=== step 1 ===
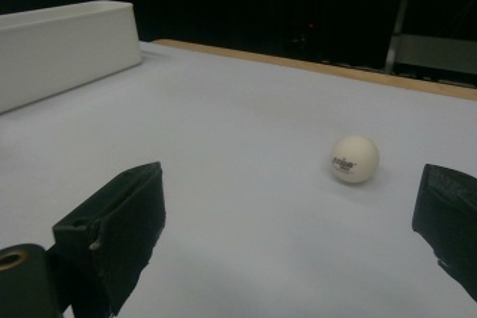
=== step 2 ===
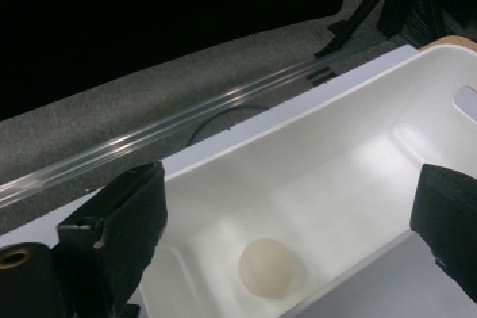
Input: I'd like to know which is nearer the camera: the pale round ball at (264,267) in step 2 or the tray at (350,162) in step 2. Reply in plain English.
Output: I'd say the pale round ball.
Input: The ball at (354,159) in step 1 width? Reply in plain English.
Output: Around 3.8 cm, I'd say.
